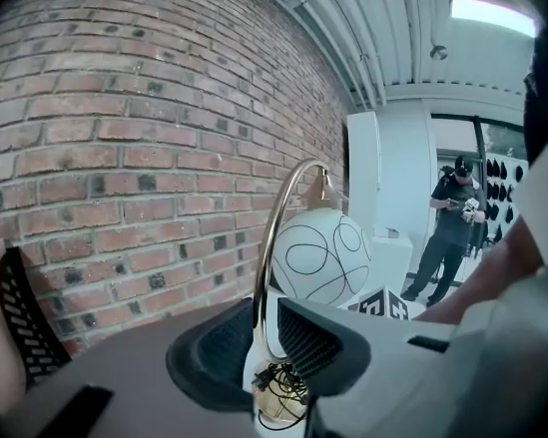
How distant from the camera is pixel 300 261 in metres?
0.151

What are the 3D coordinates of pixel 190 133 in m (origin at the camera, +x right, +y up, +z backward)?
(-0.208, 0.222, -0.321)

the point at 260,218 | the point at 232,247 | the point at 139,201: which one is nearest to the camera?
the point at 139,201

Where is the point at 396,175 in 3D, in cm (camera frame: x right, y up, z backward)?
(174.9, 63.5, -180.9)

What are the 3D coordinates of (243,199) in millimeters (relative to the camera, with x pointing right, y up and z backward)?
(-100, 66, -479)

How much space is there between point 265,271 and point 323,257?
7.1 centimetres

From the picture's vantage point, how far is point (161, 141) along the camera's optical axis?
0.888 ft

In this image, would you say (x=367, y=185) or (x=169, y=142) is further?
(x=367, y=185)

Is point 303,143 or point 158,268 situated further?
point 303,143

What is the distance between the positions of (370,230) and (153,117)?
1523 millimetres

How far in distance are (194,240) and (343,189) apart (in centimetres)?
137.9

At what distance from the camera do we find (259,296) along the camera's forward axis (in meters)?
0.098

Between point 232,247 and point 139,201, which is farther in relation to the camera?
point 232,247

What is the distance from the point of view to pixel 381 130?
183.8 centimetres

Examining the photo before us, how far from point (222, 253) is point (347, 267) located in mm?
379

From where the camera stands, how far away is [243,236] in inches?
19.44

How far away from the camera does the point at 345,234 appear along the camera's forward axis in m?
0.151

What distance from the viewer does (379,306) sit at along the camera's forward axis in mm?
179

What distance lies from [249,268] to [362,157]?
131.5cm

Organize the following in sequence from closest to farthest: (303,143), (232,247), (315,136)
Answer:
(232,247)
(303,143)
(315,136)

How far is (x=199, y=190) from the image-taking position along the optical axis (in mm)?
362

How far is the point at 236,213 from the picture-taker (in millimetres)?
463

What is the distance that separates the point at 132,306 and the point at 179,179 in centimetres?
33.4
